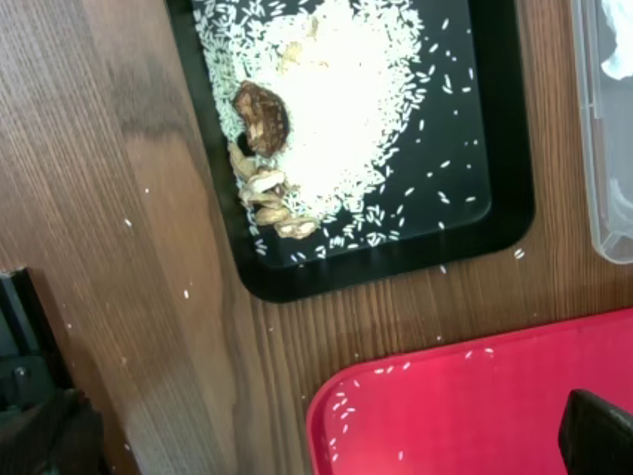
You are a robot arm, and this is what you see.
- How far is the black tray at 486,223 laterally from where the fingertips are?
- My estimate is 11.0 centimeters to the right.
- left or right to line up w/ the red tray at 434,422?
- I'm going with right.
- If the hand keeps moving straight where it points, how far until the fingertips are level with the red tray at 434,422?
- 20.9 centimeters more.
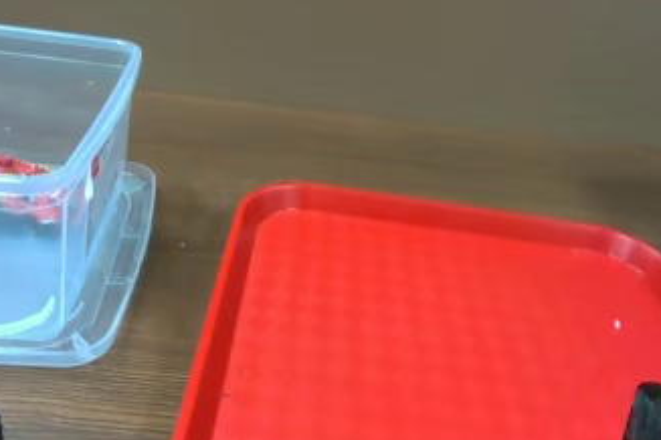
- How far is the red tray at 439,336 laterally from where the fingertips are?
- My estimate is 7.2 centimeters to the right.
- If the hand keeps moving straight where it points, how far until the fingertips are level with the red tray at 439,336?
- 22.8 centimeters more.
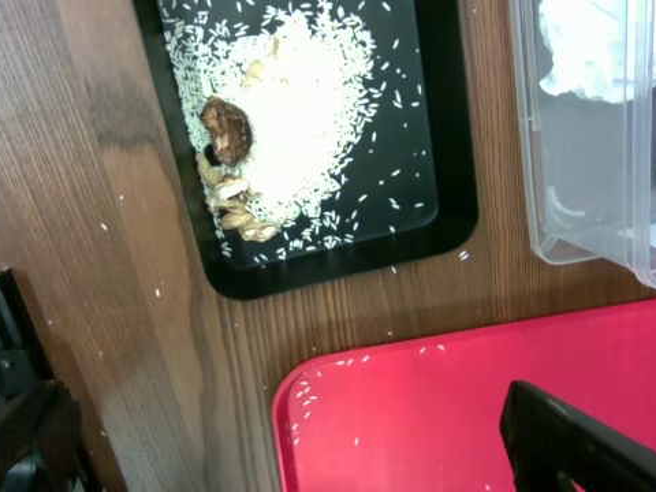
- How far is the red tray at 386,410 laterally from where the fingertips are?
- My estimate is 8.2 centimeters to the right.
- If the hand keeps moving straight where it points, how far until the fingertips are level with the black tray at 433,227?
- 24.1 centimeters more.
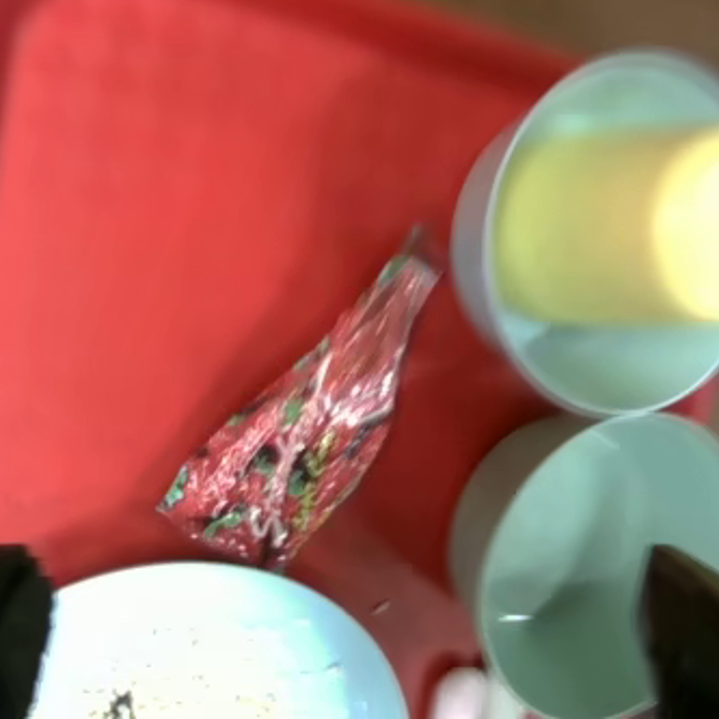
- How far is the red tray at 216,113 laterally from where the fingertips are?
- My estimate is 4.3 centimeters to the left.
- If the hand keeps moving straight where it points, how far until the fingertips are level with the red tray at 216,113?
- 17.3 centimeters more.
